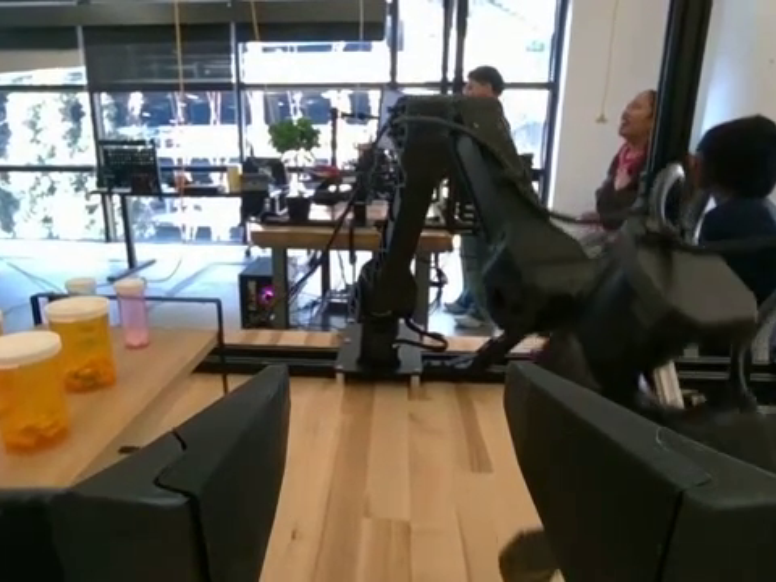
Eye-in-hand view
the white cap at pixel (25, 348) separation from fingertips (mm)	291
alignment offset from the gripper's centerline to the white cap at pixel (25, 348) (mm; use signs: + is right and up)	(-207, -82)
